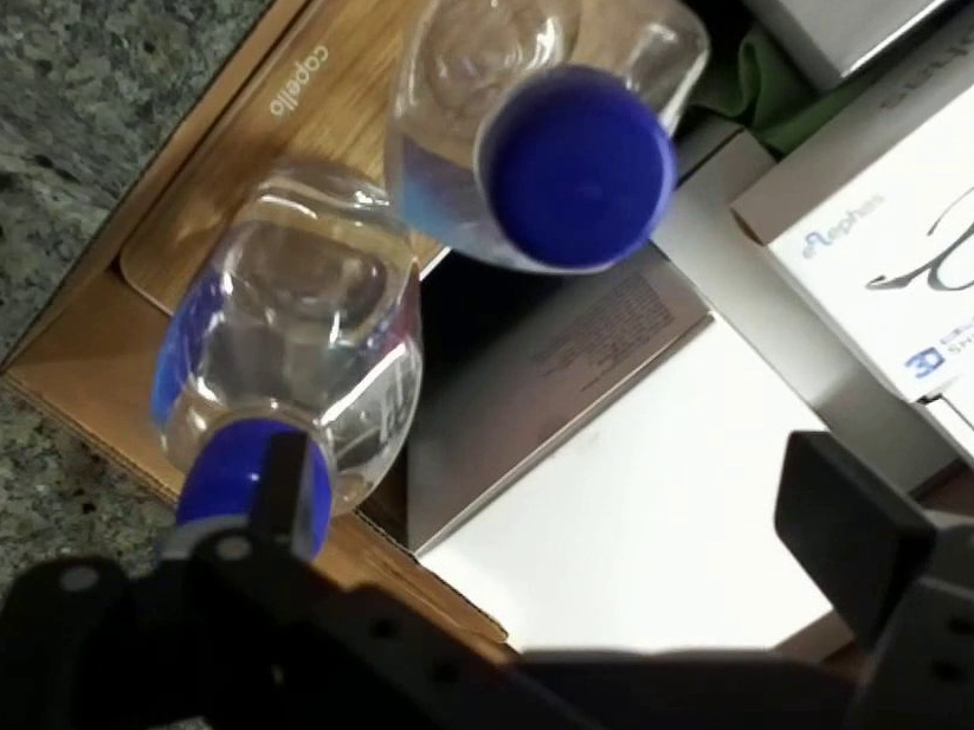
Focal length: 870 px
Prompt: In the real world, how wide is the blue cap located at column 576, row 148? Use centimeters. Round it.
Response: 3 cm

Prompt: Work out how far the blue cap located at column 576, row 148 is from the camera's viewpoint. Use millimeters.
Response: 128 mm

